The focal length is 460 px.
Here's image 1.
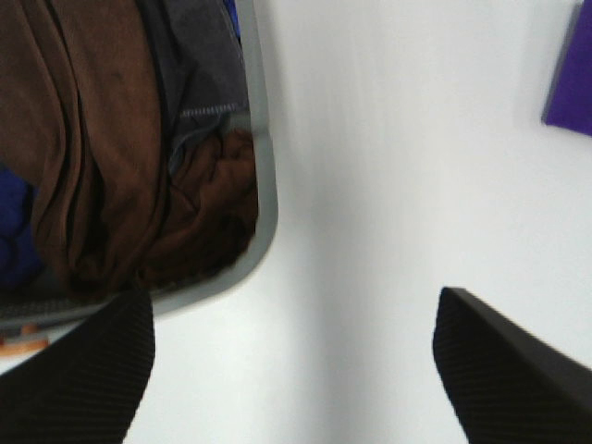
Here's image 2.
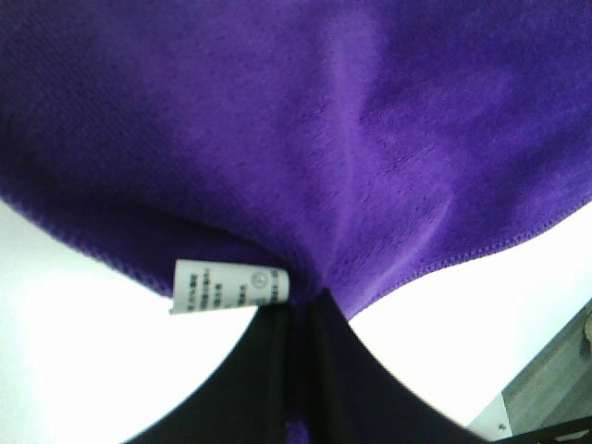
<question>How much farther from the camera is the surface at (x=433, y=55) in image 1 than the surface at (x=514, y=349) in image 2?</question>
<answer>0.131 m</answer>
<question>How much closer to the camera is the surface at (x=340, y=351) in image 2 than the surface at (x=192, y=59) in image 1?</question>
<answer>0.307 m</answer>
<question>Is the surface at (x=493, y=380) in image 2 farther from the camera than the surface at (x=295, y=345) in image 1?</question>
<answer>no</answer>
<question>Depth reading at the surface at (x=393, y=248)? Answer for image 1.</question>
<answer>approximately 0.417 m</answer>
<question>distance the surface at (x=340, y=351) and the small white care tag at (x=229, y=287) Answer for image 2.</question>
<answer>approximately 0.028 m</answer>
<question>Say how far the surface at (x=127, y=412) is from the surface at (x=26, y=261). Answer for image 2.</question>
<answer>approximately 0.070 m</answer>
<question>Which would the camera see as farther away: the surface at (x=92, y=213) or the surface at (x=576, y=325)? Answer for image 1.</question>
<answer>the surface at (x=576, y=325)</answer>
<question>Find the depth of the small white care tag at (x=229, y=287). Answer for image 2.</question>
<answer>approximately 0.099 m</answer>
